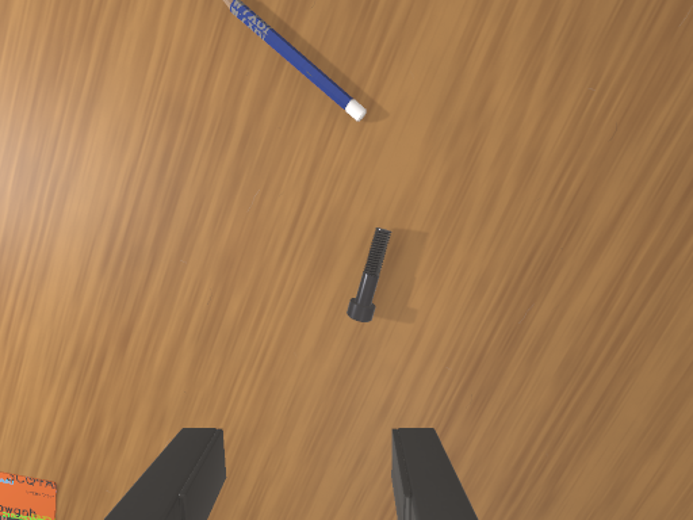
Prompt: I'm teleoperating. How do I nudge the gripper in its own frame to get to the bolt (cm)? A rough figure will do.
Response: right 2, up 0 and forward 16

Prompt: I'm teleoperating. How do I nudge the gripper in its own frame to get to the surface at <83, 77> (cm)? A rough figure will do.
Response: left 17, up 14 and forward 18

Prompt: I'm teleoperating. How do I nudge the gripper in its own frame to get to the card (cm)? A rough figure will do.
Response: left 26, down 19 and forward 18

Prompt: I'm teleoperating. How do I nudge the gripper in its own frame to get to the surface at <108, 481> (cm)? A rough figure will do.
Response: left 19, down 17 and forward 18

Prompt: I'm teleoperating. How do I nudge the gripper in its own frame to get to the pencil (cm)? A rough figure will do.
Response: left 3, up 14 and forward 17

Prompt: I'm teleoperating. How do I nudge the gripper in its own frame to get to the surface at <389, 20> (cm)? A rough figure will do.
Response: right 3, up 17 and forward 17

